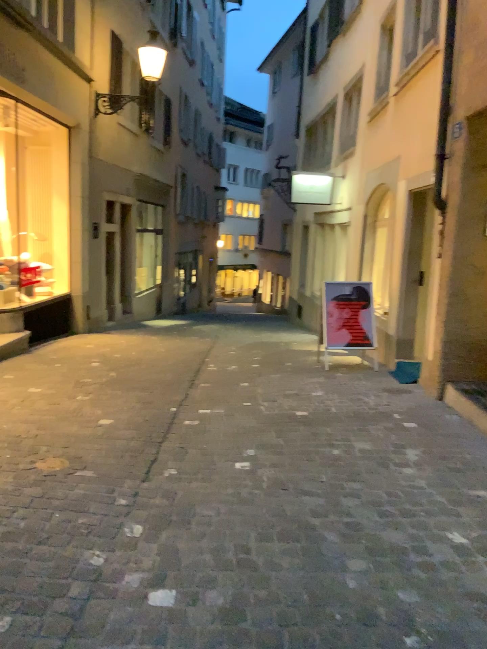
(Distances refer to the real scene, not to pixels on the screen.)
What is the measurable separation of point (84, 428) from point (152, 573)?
6.24ft

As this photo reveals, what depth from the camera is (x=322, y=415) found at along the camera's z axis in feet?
14.8

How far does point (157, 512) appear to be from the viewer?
275cm

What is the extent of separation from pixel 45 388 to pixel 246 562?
3209 millimetres

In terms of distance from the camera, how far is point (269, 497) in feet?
9.78

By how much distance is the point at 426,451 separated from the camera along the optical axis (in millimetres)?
3723

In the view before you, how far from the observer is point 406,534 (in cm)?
260

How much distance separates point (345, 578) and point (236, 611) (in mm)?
510

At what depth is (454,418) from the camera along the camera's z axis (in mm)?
4426

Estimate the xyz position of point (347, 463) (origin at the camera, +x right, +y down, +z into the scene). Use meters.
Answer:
(0.68, 0.95, 3.48)

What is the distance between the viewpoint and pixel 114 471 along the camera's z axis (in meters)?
3.21

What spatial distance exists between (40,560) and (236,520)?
36.5 inches

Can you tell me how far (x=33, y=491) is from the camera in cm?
287

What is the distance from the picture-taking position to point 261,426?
13.9ft

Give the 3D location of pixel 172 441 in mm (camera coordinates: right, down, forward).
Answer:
(-498, 880, 3820)

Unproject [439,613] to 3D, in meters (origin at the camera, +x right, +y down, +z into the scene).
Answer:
(0.74, 1.12, 2.03)
